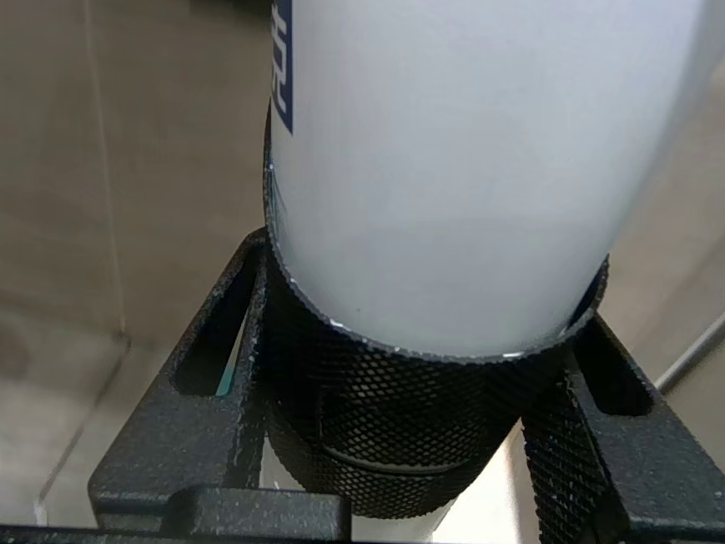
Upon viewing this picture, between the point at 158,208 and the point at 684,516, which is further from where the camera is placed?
the point at 158,208

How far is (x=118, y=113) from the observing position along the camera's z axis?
11.72 inches

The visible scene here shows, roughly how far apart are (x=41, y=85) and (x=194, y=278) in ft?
0.504

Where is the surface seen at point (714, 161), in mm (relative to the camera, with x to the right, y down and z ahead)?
(176, -55, 273)

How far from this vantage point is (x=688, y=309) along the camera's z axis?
31.3cm

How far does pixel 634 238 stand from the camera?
30.9 centimetres

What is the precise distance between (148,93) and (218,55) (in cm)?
4.9

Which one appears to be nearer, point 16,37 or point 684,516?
point 684,516

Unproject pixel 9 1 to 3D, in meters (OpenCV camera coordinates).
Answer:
(-0.177, -0.136, 0.258)

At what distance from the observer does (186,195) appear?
0.334 metres

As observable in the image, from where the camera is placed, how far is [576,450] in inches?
3.08

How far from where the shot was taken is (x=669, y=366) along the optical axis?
322 mm

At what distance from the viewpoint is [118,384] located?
40.3cm

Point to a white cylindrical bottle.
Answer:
[464, 151]

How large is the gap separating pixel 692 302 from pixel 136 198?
0.341 m

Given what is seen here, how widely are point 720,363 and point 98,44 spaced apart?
364 mm

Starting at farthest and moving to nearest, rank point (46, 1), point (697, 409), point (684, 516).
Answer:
point (697, 409) → point (46, 1) → point (684, 516)

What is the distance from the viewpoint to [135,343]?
43.3cm

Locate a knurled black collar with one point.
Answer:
(390, 410)
